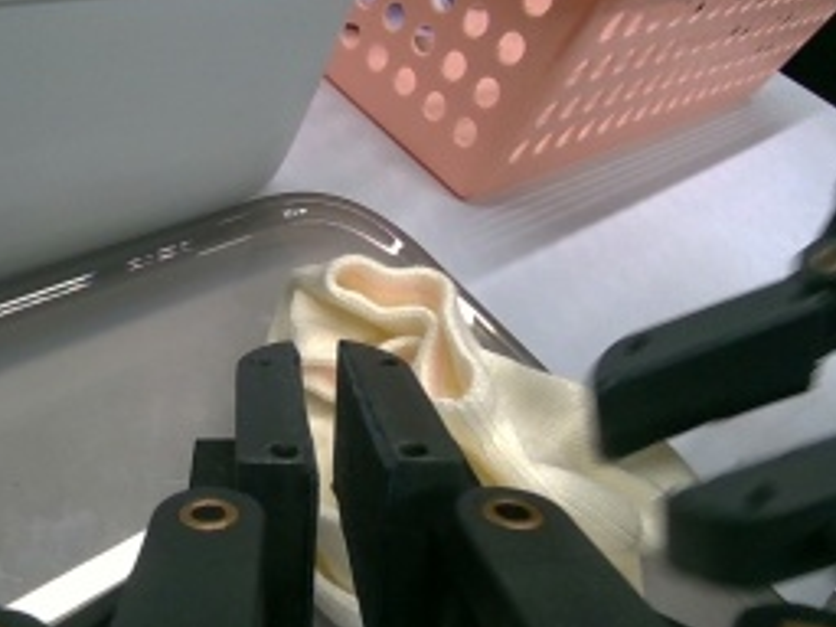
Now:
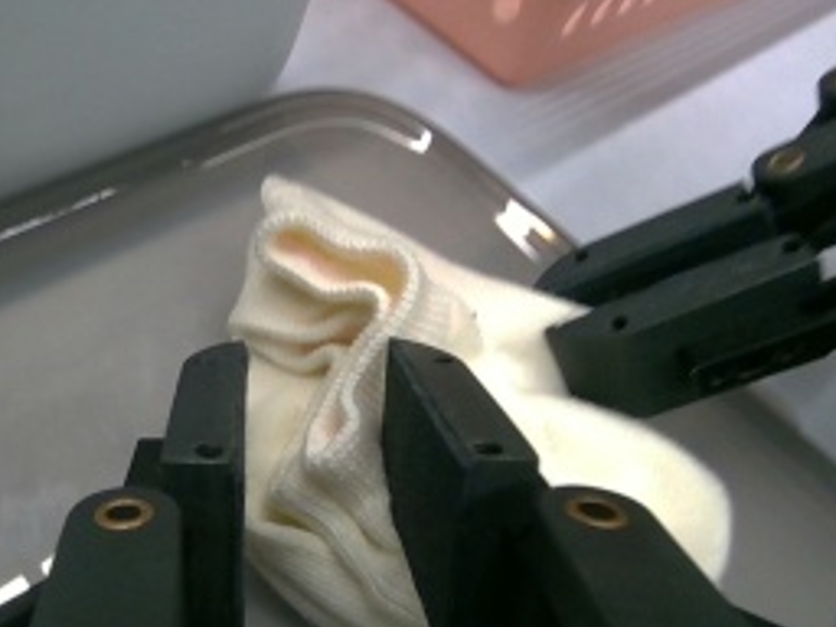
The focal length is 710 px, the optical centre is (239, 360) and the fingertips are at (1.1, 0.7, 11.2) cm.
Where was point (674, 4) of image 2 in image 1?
[602, 141]
